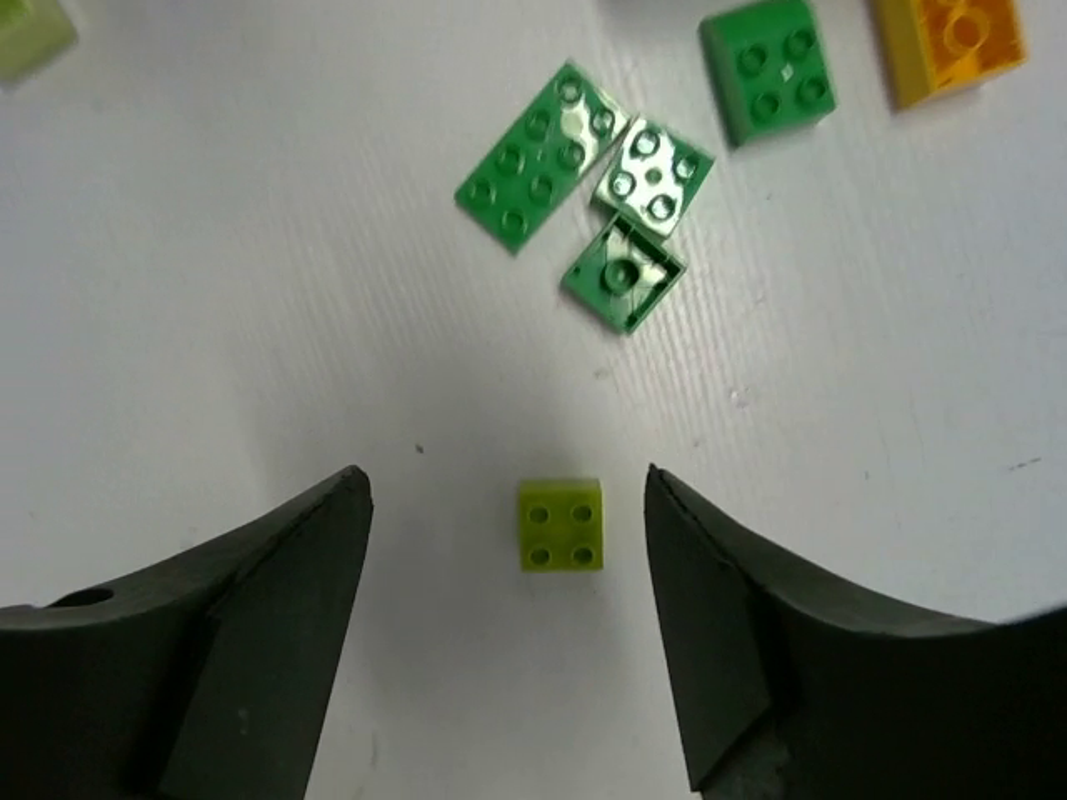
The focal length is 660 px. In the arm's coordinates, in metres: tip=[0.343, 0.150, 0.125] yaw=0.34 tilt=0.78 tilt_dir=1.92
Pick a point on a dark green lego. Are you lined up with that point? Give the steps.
Dark green lego: pixel (624, 274)
Spot straight below the gripper: (520, 421)
Gap right in the picture: about 0.038 m
Gap up in the picture: about 0.057 m
Picture right, in the arm's axes = (cos(yaw), sin(yaw)) = (cos(0.34), sin(0.34)) = (0.943, 0.333)
Picture up, in the arm's axes = (-sin(yaw), cos(yaw)) = (-0.333, 0.943)
Move = gap right * picture right + gap up * picture up = 0.038 * (0.943, 0.333) + 0.057 * (-0.333, 0.943) = (0.017, 0.066) m
Target = tip + move = (0.343, 0.150) + (0.017, 0.066) = (0.360, 0.216) m
Distance to move = sqrt(0.017^2 + 0.066^2) = 0.068 m
Lined up (within 0.02 m)? 0.068 >= 0.02, so no
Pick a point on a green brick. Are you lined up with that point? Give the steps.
Green brick: pixel (572, 124)
Spot straight below the gripper: (520, 421)
Gap right in the picture: about 0.019 m
Gap up in the picture: about 0.110 m
Picture right, in the arm's axes = (cos(yaw), sin(yaw)) = (cos(0.34), sin(0.34)) = (0.943, 0.333)
Picture up, in the arm's axes = (-sin(yaw), cos(yaw)) = (-0.333, 0.943)
Move = gap right * picture right + gap up * picture up = 0.019 * (0.943, 0.333) + 0.110 * (-0.333, 0.943) = (-0.019, 0.110) m
Target = tip + move = (0.343, 0.150) + (-0.019, 0.110) = (0.324, 0.260) m
Distance to move = sqrt((-0.019)^2 + 0.110^2) = 0.112 m
Lined up (within 0.02 m)? 0.112 >= 0.02, so no
